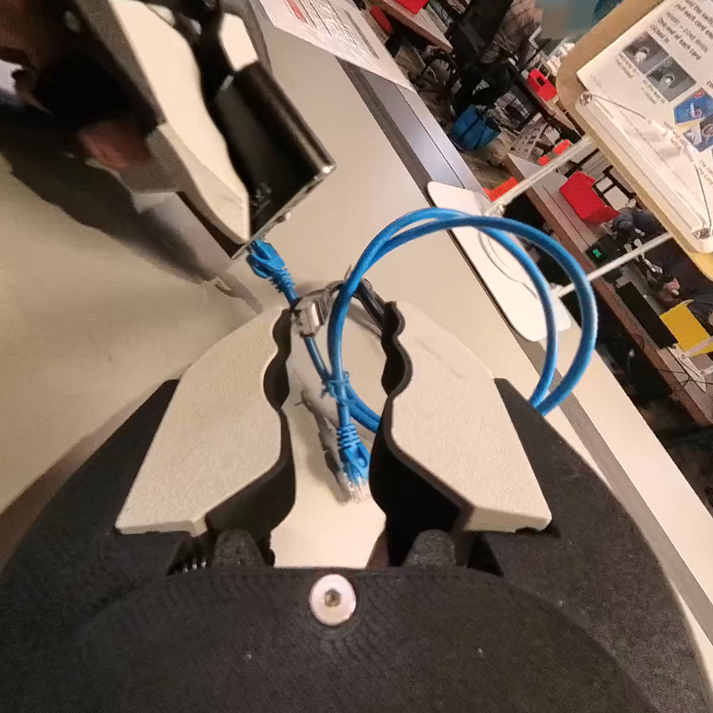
The spot at pixel (349,444) has a depth from the camera of 19.5 cm.
distance from the spot at pixel (122,358) to the spot at pixel (258,417) is roughly 12.1 cm
The camera sees the spot at pixel (614,170) at a depth of 230.8 cm.
